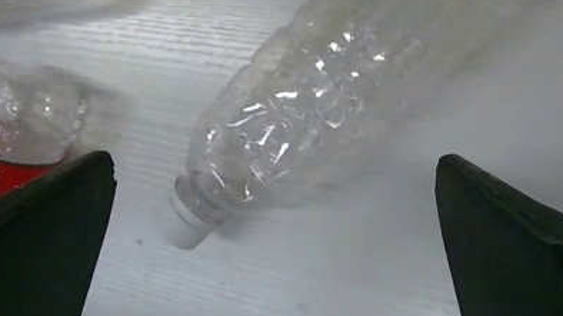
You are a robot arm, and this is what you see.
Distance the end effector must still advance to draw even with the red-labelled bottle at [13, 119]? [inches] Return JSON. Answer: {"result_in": 3.5}
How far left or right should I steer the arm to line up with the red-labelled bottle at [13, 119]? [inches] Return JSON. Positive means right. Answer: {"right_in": -5.4}
